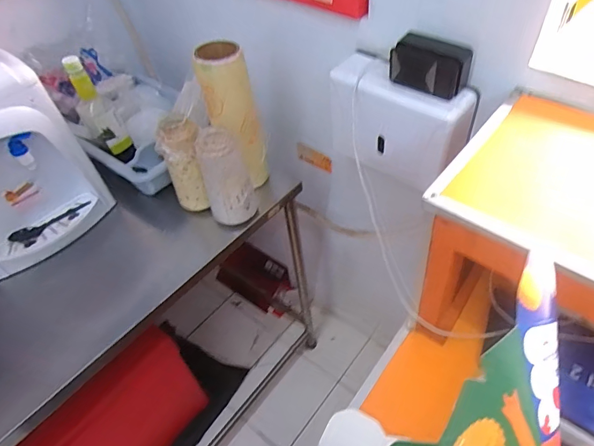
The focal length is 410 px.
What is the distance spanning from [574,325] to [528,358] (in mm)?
502

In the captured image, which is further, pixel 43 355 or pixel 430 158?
pixel 43 355

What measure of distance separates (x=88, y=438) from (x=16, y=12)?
1085 mm

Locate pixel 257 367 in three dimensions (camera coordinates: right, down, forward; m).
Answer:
(-0.148, 0.575, 1.651)

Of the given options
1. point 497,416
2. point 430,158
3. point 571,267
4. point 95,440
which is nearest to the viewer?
point 497,416

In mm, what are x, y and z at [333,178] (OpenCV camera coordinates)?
(111, -127, 1169)

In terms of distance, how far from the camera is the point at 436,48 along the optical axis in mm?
616

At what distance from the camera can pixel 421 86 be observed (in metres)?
0.667

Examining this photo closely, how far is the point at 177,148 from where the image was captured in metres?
0.856

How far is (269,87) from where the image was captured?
3.571 feet

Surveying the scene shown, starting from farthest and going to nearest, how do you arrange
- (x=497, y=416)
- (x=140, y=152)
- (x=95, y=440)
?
(x=95, y=440)
(x=140, y=152)
(x=497, y=416)

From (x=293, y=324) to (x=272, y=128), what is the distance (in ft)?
2.967

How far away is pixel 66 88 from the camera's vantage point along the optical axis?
1241mm

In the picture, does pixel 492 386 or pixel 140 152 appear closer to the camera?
pixel 492 386

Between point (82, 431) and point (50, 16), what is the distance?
3.551ft

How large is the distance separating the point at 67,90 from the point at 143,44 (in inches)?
12.61

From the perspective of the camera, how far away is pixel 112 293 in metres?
0.988

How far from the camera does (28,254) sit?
35.99 inches

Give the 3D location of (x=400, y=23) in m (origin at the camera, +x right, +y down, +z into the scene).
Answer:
(0.186, -0.355, 0.708)

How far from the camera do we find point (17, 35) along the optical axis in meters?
1.110

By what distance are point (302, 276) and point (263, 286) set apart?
0.550m

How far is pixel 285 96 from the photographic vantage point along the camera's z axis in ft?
3.573

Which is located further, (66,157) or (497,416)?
(66,157)
